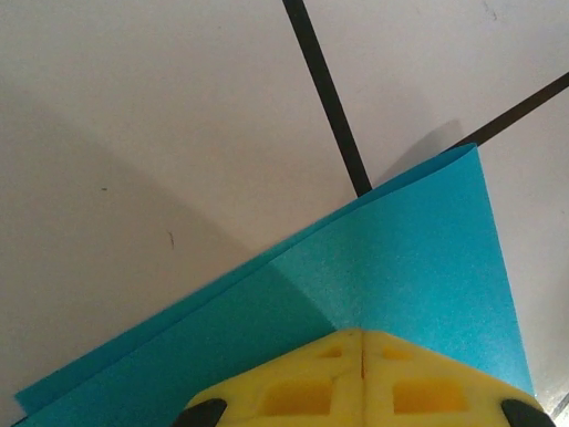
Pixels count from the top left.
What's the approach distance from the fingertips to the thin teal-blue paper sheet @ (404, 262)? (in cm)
1.1 cm
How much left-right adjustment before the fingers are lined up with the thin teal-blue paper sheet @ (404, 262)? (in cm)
1.0 cm right
